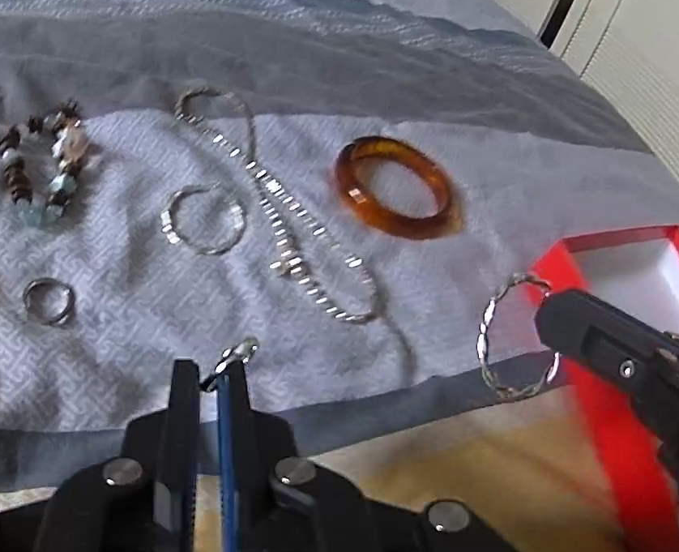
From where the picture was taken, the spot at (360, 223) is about 26.4 cm away.
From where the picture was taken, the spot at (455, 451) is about 20.4 cm away.
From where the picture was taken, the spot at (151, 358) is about 17.9 cm away.
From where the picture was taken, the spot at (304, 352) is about 20.7 cm away.
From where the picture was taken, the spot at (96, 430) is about 15.2 cm away.
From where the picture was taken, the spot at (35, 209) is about 19.2 cm away.
